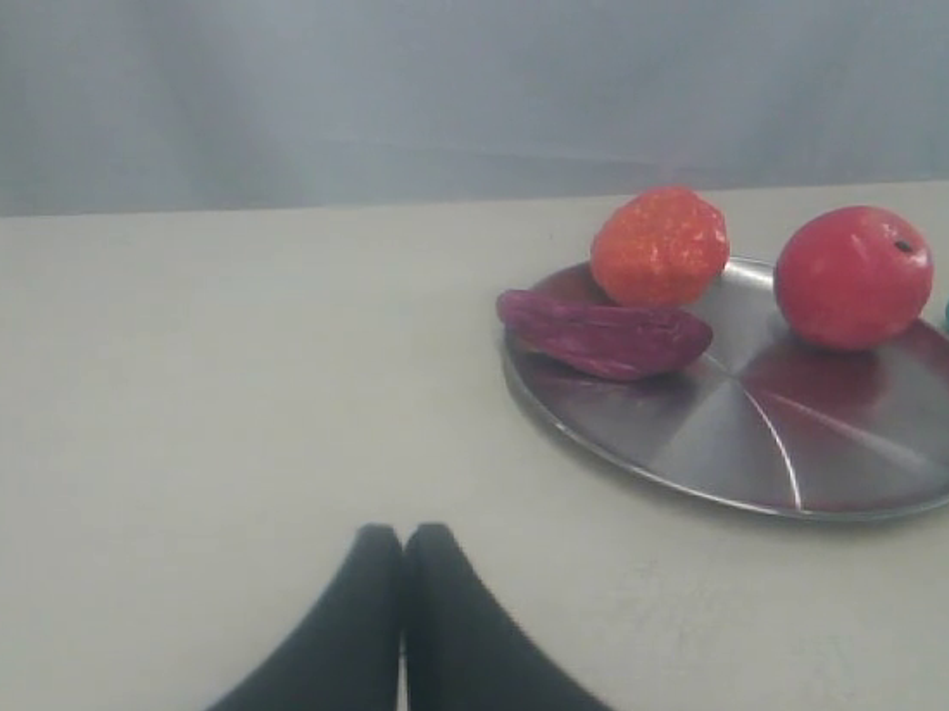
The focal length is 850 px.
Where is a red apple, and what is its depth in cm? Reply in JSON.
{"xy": [854, 268], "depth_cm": 44.8}
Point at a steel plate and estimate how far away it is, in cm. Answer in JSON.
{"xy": [779, 427], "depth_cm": 43.0}
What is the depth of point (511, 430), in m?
0.434
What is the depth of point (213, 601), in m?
0.338
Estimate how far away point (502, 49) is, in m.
0.772
